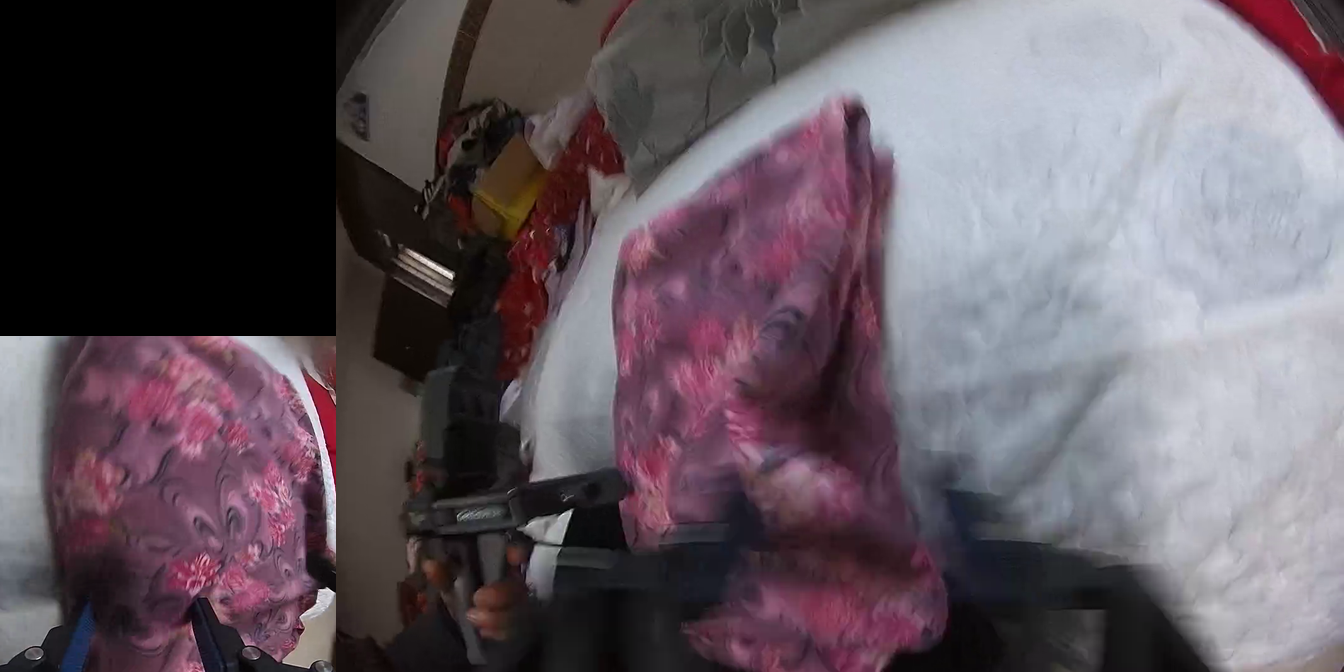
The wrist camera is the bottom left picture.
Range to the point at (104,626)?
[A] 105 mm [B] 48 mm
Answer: [A] 105 mm
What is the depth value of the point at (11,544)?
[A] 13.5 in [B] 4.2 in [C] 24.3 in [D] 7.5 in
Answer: [B] 4.2 in
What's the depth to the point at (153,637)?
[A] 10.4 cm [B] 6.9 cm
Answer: [A] 10.4 cm
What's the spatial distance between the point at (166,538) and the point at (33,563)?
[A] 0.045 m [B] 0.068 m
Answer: [B] 0.068 m
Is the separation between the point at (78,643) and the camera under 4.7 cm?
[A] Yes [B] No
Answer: [B] No
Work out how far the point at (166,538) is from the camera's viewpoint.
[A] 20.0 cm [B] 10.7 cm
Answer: [B] 10.7 cm
